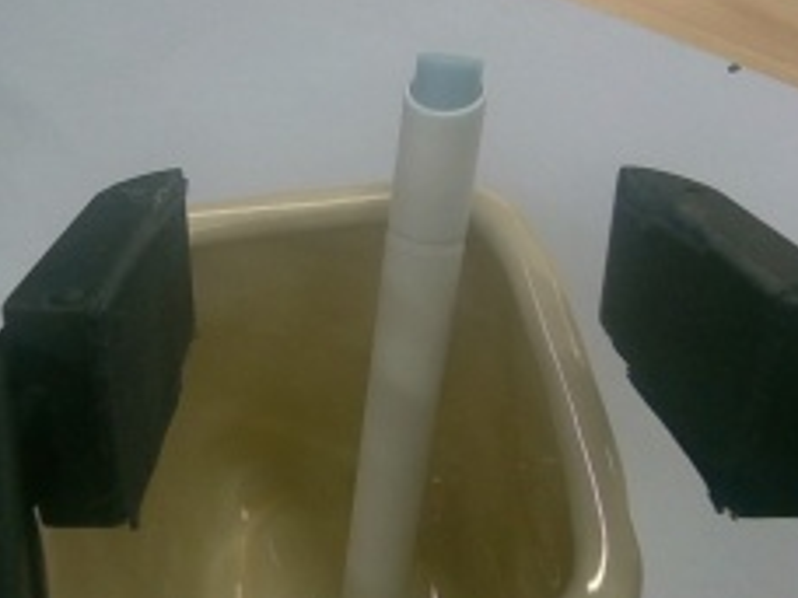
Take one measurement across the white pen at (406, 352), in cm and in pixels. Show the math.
Physical size ~ 1.1 cm
Edge pixels: (377, 349), (443, 358)
Size in the image = sqrt((443 - 377)**2 + (358 - 349)**2) = 67 px
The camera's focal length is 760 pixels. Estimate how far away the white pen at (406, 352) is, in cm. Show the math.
Distance = focal length * physical size / size in the image = 760 * 1.1 / 67 = 12.5 cm
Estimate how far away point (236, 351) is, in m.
0.156
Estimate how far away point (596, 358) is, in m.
0.228
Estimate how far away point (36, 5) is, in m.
0.381
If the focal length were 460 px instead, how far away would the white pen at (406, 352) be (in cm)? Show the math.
Distance = focal length * physical size / size in the image = 460 * 1.1 / 67 = 7.6 cm
